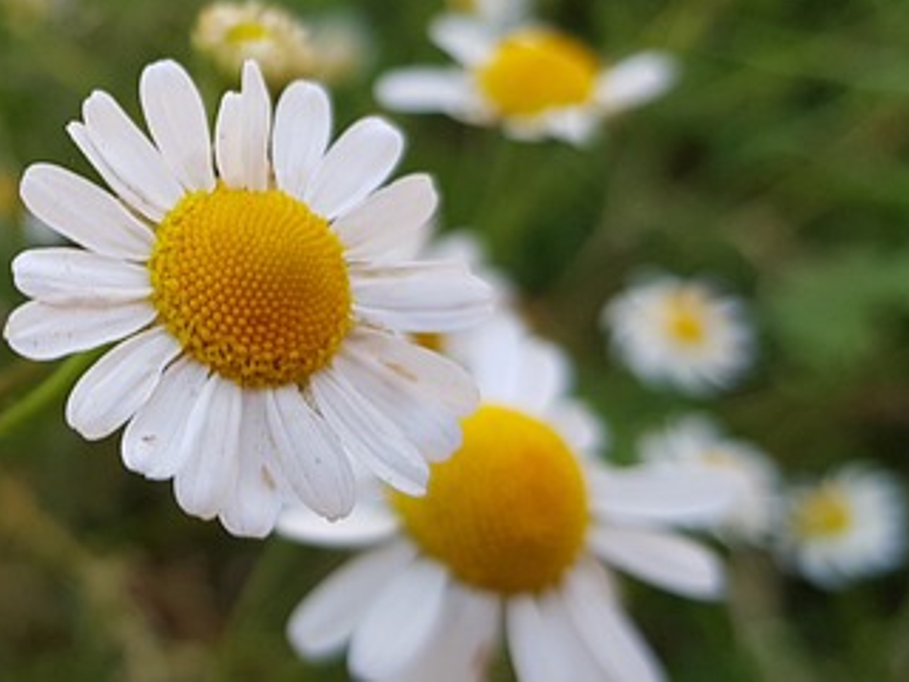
deeper object, the daisy flower at (x=245, y=299) vs the blurred white flower at (x=526, y=80) = the blurred white flower
object width the daisy flower at (x=245, y=299) = 0.8 inches
the yellow pollen disc at (x=501, y=507) range from camera = 4.8 inches
